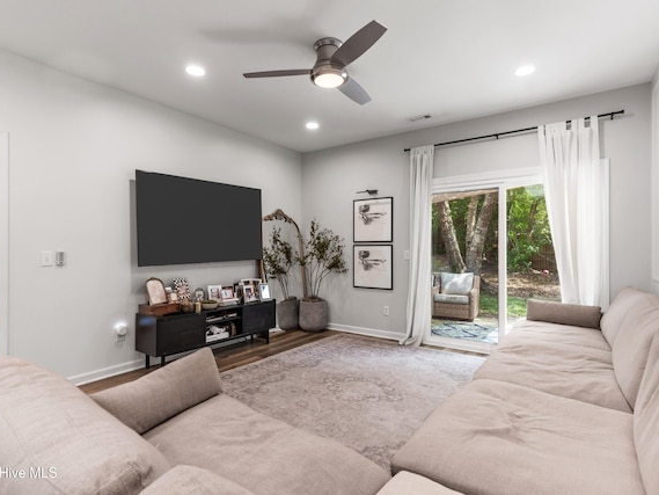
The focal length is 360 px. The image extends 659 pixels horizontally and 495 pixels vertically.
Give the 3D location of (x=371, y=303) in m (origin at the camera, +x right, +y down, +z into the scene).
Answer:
(0.58, 0.77, 5.07)

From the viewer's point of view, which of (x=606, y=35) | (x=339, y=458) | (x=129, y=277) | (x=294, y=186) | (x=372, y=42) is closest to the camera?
(x=339, y=458)

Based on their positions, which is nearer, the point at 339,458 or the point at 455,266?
the point at 339,458

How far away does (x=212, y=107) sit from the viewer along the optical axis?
386 centimetres

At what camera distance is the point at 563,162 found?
3.66m

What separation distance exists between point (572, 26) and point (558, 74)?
2.52 ft

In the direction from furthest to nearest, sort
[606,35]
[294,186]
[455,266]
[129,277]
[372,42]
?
[294,186]
[455,266]
[129,277]
[606,35]
[372,42]

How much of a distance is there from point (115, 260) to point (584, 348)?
3.97 m

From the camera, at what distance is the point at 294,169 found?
5600 mm

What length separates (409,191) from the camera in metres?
4.75

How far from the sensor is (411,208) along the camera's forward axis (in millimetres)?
4629

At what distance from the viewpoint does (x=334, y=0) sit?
224cm

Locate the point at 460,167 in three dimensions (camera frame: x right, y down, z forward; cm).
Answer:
(157, -96, 437)

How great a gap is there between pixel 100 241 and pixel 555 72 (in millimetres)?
4322

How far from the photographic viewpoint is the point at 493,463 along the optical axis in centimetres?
124

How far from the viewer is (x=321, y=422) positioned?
250 centimetres

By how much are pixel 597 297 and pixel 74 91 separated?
5.17 meters

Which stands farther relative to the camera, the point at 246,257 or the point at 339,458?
the point at 246,257

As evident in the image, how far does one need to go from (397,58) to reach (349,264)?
2.93 meters

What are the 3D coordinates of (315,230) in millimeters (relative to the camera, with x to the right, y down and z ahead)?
(-216, -266, 5544)

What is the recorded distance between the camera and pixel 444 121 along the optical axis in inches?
172

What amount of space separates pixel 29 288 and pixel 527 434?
3.54 metres

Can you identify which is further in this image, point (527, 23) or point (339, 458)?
point (527, 23)
